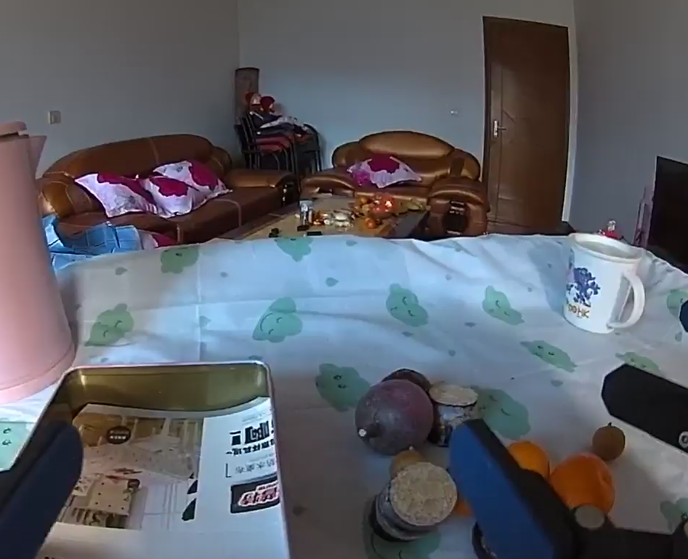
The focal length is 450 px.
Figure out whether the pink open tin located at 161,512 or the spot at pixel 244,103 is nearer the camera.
The pink open tin located at 161,512.

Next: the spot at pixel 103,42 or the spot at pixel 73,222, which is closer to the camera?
The spot at pixel 73,222.

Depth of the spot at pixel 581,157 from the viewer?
12.4 feet.

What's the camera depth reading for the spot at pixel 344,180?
11.6 feet.

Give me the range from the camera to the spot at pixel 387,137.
13.0 feet.

